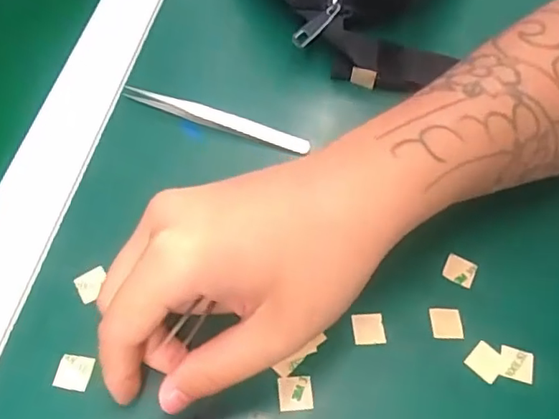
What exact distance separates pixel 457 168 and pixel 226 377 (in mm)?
129

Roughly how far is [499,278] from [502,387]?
0.188 ft

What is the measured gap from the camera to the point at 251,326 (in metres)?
0.212

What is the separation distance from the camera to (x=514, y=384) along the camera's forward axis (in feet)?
0.871

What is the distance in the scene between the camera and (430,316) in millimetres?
281

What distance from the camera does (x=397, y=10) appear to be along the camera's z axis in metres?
0.379

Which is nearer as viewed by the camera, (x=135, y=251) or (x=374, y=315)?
(x=135, y=251)

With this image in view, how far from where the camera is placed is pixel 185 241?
19.7 centimetres

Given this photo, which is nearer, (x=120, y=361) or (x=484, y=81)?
(x=120, y=361)

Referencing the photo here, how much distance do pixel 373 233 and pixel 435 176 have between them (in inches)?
1.48

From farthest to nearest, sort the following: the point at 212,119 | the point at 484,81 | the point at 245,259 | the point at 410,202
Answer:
the point at 212,119 > the point at 484,81 > the point at 410,202 > the point at 245,259

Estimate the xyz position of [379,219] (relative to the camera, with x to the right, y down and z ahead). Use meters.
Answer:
(0.039, 0.004, 0.219)

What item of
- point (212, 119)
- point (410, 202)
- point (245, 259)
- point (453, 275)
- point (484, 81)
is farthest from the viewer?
point (212, 119)

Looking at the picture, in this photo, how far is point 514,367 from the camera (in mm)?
269

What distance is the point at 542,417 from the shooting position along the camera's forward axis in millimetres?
259

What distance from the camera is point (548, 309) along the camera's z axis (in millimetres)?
286

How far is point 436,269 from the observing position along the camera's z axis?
0.965 feet

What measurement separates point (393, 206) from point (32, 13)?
69.5cm

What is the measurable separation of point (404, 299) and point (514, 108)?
0.347ft

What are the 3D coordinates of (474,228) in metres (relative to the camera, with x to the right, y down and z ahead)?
(0.107, 0.010, 0.306)

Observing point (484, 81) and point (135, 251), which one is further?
point (484, 81)

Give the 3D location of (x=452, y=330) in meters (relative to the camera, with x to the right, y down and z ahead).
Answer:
(0.086, 0.060, 0.277)

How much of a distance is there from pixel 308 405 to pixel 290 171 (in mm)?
107
